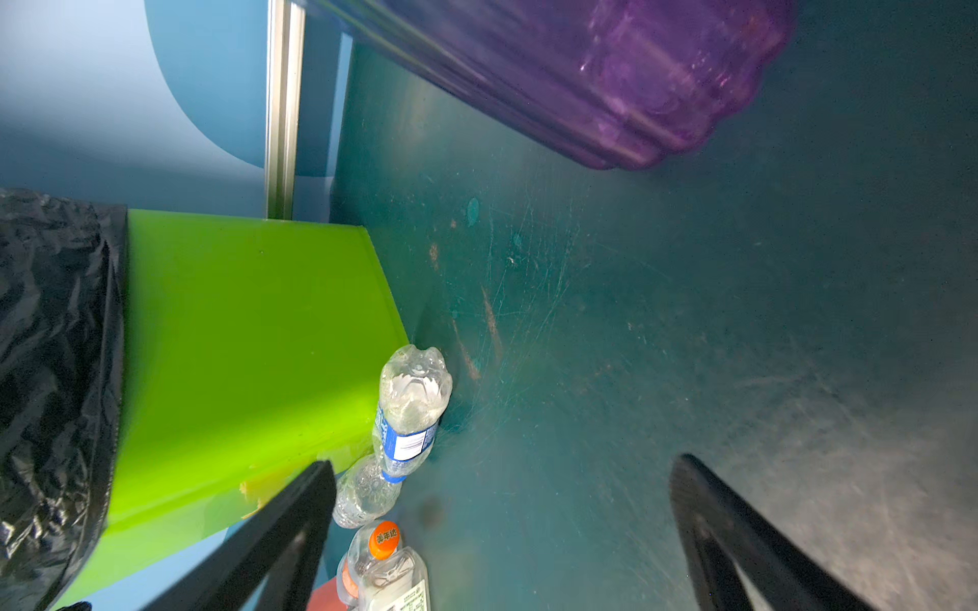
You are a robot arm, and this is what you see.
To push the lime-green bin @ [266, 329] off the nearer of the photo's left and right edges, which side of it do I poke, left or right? Right.
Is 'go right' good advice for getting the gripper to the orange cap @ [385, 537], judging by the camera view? No.
